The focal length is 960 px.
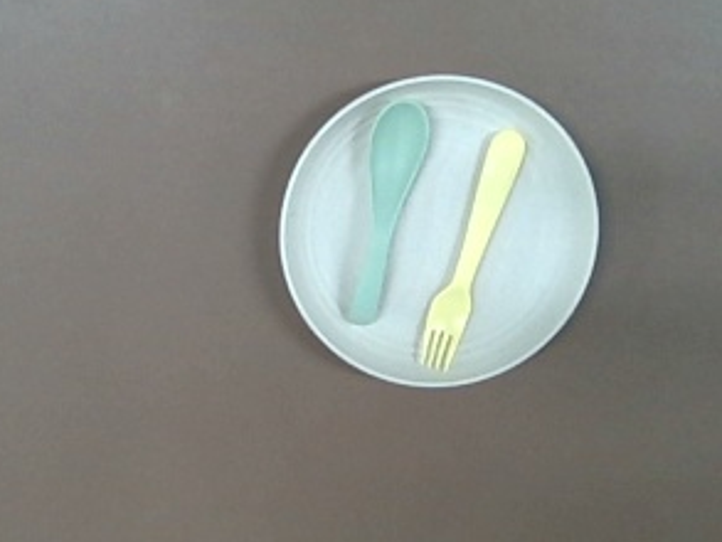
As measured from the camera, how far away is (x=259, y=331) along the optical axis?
2.089 ft

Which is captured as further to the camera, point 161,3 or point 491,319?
point 491,319

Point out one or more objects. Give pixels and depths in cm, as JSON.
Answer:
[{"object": "pale-yellow fork", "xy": [476, 247], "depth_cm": 62.5}, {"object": "grey-green spoon", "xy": [380, 210], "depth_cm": 61.2}]

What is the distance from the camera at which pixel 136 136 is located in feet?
1.980

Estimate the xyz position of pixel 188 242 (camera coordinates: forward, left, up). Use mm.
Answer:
(621, 114, 19)

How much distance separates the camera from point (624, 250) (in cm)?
64.3

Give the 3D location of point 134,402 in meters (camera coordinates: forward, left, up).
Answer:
(0.640, 0.155, -0.090)

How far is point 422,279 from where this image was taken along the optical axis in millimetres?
634

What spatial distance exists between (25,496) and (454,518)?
29.9 cm

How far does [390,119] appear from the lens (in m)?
0.596

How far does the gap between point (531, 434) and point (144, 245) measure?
0.291 m

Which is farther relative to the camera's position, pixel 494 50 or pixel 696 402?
pixel 696 402

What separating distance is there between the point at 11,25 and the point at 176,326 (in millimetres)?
221

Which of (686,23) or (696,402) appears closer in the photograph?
(686,23)

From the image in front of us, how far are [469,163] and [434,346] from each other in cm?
12.0

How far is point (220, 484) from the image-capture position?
0.657 meters

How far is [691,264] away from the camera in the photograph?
2.124 feet

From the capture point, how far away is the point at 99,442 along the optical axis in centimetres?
64.4
